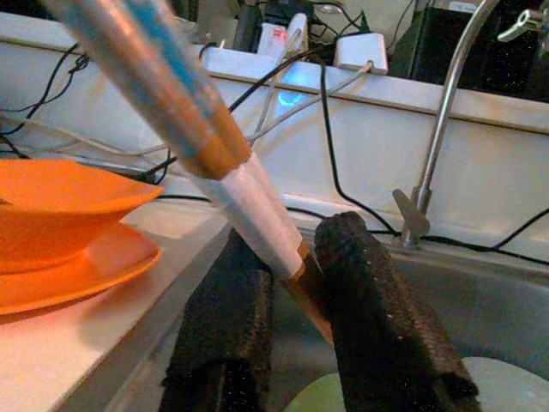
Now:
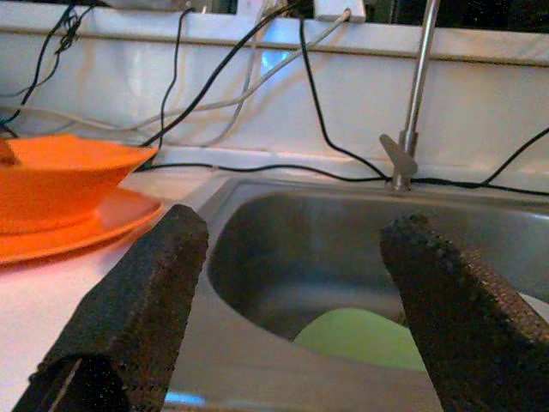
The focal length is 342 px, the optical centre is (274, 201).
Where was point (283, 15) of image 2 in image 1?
[303, 60]
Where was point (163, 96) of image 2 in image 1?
hidden
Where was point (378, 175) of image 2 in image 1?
[386, 229]
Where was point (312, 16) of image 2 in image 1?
[332, 64]
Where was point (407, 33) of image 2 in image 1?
[427, 90]
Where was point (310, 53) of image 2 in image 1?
[328, 99]
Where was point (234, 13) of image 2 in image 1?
[255, 52]
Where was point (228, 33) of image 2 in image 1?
[248, 70]
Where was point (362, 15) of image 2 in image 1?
[384, 68]
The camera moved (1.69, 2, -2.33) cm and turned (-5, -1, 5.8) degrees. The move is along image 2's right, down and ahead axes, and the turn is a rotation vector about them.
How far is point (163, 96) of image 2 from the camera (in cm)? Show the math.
In image 1: hidden, so can't triangulate
Depth ≈ 54.7 cm
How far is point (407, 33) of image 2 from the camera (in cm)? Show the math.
In image 1: (427, 90)
Lens distortion: small
Without the rotation = (427, 90) rotated by (5, 1, -5.8) degrees = (426, 39)
Disparity in x = 426 - 407 = 19 px
Pixels from centre = 426 - 274 = 152 px
Depth = (focal length · move right - pixels from centre · move ahead) / disparity = (342 · 1.69 - 152 · (-2.33)) / 19 = (577.98 - (-354.16)) / 19 = 932.14 / 19 = 49.1 cm
